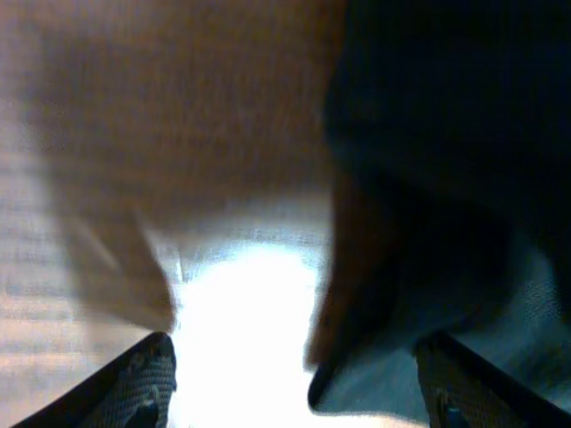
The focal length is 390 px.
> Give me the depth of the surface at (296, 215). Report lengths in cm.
9.8 cm.
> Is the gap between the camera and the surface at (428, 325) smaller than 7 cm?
No.
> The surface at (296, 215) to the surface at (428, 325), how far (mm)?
45 mm.
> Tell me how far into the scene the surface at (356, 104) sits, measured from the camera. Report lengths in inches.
3.4 in.
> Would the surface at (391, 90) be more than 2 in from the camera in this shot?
Yes.
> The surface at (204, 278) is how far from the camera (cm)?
10.1 cm.
